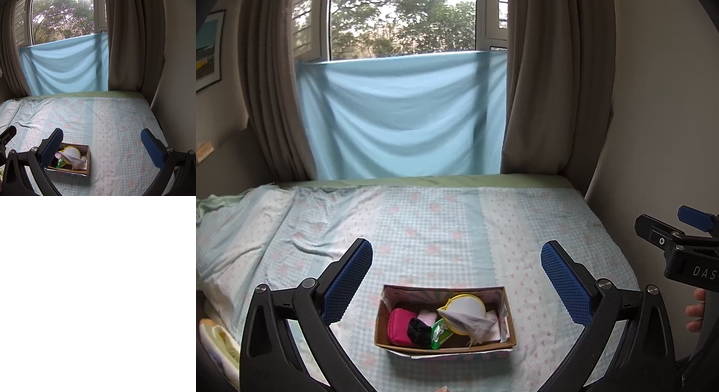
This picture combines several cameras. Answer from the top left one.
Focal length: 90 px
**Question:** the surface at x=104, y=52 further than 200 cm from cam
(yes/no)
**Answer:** no

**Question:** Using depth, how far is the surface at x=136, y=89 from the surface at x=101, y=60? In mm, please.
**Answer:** about 532 mm

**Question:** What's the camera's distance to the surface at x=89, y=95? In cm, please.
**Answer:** about 97.9 cm

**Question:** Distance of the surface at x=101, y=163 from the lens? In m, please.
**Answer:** about 0.455 m

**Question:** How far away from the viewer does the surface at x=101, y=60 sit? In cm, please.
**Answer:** about 104.2 cm

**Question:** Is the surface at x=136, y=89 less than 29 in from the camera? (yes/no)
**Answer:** no

